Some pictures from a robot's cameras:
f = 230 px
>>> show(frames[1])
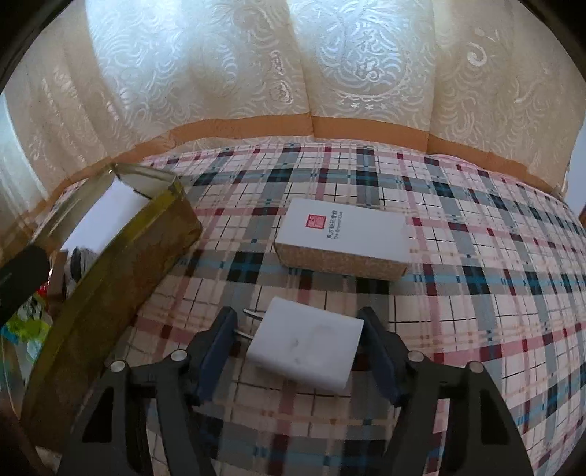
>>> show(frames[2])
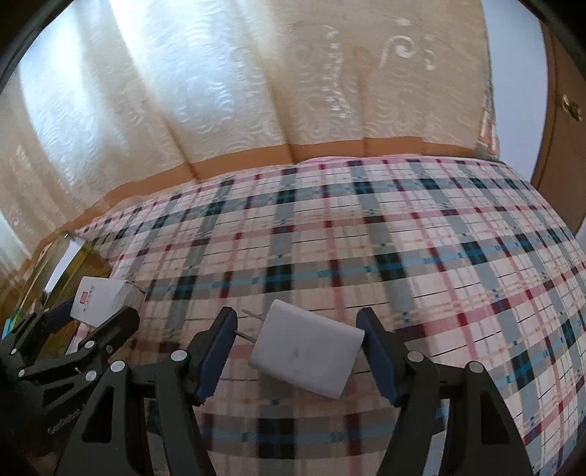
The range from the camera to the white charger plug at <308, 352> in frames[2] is 9.5 centimetres.
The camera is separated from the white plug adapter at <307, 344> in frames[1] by 9.4 centimetres.
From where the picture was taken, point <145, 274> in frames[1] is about 13.0 centimetres away.
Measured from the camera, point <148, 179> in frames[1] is 18.0 centimetres away.
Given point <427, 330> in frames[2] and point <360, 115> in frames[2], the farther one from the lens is point <360, 115> in frames[2].
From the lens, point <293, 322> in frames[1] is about 10.1 centimetres away.
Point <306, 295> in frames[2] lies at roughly 15.0 centimetres from the camera.
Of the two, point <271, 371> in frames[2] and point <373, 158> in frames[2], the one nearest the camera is point <271, 371> in frames[2].
